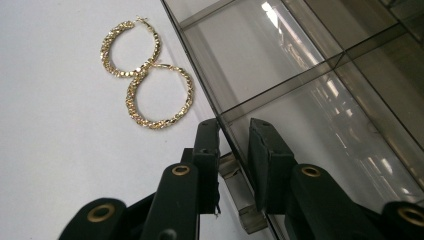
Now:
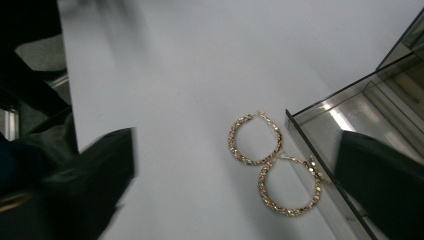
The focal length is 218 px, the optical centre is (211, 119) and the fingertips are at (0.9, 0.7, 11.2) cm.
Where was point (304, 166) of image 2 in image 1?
[179, 73]
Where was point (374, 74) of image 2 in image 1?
out of view
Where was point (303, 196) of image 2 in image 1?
[174, 106]
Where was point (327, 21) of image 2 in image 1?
out of view
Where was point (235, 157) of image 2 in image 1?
[107, 70]
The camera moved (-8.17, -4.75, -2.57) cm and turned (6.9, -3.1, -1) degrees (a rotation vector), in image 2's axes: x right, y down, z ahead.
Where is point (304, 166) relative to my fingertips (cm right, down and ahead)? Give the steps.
Same point in image 1: (179, 73)
Lens distortion: small
Without the rotation = (179, 73) rotated by (-6.9, 3.1, 1) degrees = (192, 100)
Parallax in x = 192 − 304 = -112 px
Pixels from centre = 192 − 211 = -19 px
Depth = (focal length × move right − pixels from centre × move ahead) ÷ parallax = (218 × (-8.17) − (-19) × (-2.57)) ÷ (-112) = (-1781.06 − 48.83) ÷ (-112) = -1829.89 ÷ (-112) = 16.3 cm
Right of the camera = (x − centre x) × depth ÷ focal length = (304 − 211) × 16.3 ÷ 218 = 7.0 cm
Down from the camera = (y − centre y) × depth ÷ focal length = (166 − 119) × 16.3 ÷ 218 = 3.5 cm
From the fingertips = (right, down, depth) − fingertips = (7.0, 3.5, 16.3) − (0.9, 0.7, 11.2) = (6.1, 2.8, 5.1) cm
Between the fingers? no
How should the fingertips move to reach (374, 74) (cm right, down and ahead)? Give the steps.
Same point in image 1: out of view, so can't triangulate
Depth by eye ≈ 16.6 cm
Right of the camera = (x − centre x) × depth ÷ focal length = (374 − 211) × 16.6 ÷ 218 = 12.4 cm
Down from the camera = (y − centre y) × depth ÷ focal length = (74 − 119) × 16.6 ÷ 218 = -3.4 cm
From the fingertips = (right, down, depth) − fingertips = (12.4, -3.4, 16.6) − (0.9, 0.7, 11.2) = (11.5, -4.1, 5.4) cm
Between the fingers? no
